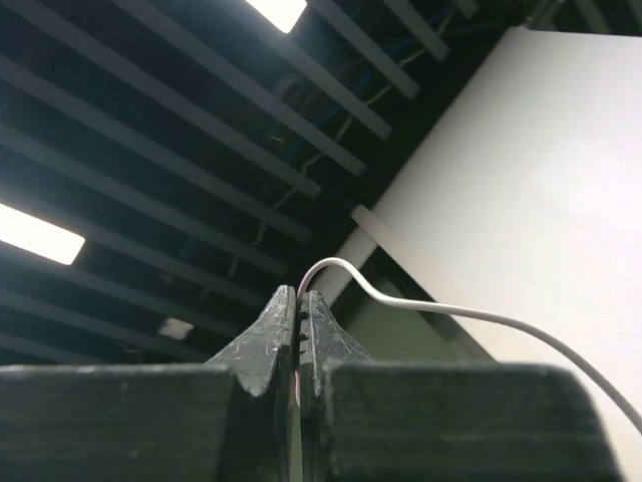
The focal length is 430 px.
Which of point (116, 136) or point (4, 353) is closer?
point (116, 136)

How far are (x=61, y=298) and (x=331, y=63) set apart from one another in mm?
1330

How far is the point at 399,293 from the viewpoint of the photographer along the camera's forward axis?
51.42 inches

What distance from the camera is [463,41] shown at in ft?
5.39

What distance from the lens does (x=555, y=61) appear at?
49.36 inches

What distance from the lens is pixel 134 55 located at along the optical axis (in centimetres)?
137.8

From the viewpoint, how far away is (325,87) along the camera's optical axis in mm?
1606

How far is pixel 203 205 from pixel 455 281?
3.102 feet

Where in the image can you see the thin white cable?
(480, 316)

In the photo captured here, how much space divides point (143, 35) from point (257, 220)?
0.73 meters

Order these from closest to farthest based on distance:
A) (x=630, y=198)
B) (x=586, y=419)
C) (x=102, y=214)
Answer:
(x=586, y=419) < (x=630, y=198) < (x=102, y=214)

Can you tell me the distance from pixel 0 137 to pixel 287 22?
0.97 metres

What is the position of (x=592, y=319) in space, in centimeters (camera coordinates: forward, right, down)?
(87.1, 53.5, 15.6)

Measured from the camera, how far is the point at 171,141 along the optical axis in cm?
150.3

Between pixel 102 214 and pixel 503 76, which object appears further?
pixel 102 214

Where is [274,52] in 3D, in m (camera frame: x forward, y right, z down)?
(1.514, -0.165, -0.659)

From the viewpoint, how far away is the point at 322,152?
1.69 metres

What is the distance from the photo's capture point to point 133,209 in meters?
1.53
